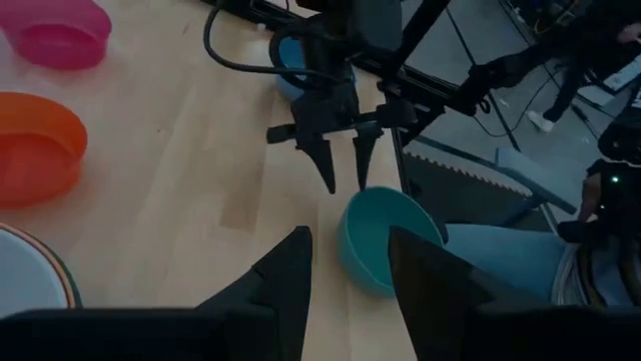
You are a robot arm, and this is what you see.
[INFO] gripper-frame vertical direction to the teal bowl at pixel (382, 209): Down.
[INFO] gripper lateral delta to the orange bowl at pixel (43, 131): Left by 12.4 inches.
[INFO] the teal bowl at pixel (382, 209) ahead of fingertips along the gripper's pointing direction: 12.5 inches.
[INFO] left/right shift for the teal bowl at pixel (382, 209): Right by 2.8 inches.
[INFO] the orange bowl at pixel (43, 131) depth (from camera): 13.7 inches.
